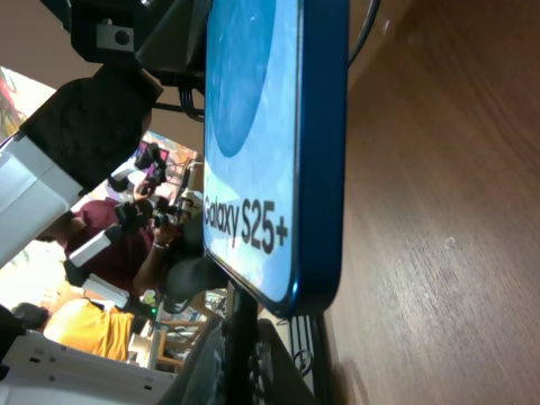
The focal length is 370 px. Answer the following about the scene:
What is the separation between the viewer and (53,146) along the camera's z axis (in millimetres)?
224

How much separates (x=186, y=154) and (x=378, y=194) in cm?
219.1

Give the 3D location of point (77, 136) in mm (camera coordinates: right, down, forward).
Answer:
(-123, -42, 224)

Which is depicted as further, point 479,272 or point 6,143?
point 479,272

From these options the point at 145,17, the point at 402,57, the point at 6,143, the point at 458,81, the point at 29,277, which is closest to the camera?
the point at 145,17

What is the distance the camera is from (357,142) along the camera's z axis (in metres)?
0.612

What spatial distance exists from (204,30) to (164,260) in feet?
5.350

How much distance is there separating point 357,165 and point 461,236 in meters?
0.242

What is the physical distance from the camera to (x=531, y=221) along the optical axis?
315mm

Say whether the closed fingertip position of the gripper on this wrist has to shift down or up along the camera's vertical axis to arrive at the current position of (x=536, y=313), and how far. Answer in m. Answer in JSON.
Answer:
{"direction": "down", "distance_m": 0.049}

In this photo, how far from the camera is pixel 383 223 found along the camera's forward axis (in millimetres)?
485

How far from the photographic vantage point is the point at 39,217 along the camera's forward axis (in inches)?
9.45

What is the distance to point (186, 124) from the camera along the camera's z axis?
74.0 cm

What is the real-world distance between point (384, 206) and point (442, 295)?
15.6cm

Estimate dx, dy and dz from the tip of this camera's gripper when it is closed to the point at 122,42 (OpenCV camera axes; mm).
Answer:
(-55, -100, 51)

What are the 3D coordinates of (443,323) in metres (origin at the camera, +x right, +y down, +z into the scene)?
(0.164, 0.114, 0.354)

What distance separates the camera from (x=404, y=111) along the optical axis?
1.719 feet

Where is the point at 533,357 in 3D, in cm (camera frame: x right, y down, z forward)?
(19.3, 11.4, 27.9)

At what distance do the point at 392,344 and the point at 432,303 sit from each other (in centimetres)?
6.7

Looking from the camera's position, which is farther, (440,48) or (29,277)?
(29,277)

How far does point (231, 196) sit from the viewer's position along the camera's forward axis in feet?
0.280

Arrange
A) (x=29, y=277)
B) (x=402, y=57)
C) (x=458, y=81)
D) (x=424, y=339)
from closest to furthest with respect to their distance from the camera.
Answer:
(x=424, y=339) → (x=458, y=81) → (x=402, y=57) → (x=29, y=277)

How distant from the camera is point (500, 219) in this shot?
0.339 m

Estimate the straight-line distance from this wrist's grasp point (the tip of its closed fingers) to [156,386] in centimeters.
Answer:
31.0

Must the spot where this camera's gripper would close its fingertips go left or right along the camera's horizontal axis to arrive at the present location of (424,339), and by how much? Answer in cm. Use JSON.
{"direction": "right", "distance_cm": 15.7}

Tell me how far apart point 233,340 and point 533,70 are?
414 millimetres

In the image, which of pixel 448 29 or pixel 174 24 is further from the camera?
pixel 448 29
